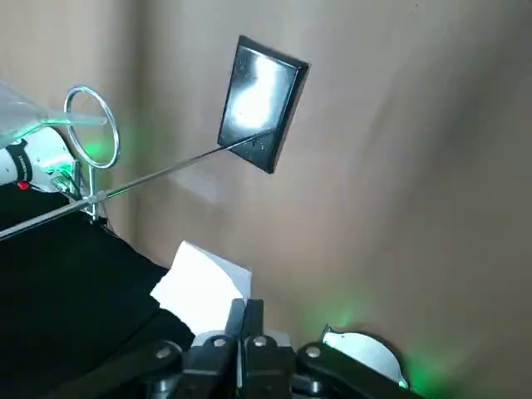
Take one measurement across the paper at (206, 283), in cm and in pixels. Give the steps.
True size: about 3.9 cm
Opposite edges: (183, 322), (222, 259)
Size in the image = sqrt((222 - 183)^2 + (322 - 259)^2) = 74 px
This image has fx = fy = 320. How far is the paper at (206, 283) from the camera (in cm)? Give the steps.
Distance = focal length * true size / size in the image = 320 * 3.9 / 74 = 16.9 cm
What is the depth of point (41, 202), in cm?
102.4
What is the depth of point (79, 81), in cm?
81.8
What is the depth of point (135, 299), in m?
0.902
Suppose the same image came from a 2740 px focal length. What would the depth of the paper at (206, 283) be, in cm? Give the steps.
Distance = focal length * true size / size in the image = 2740 * 3.9 / 74 = 144.4 cm
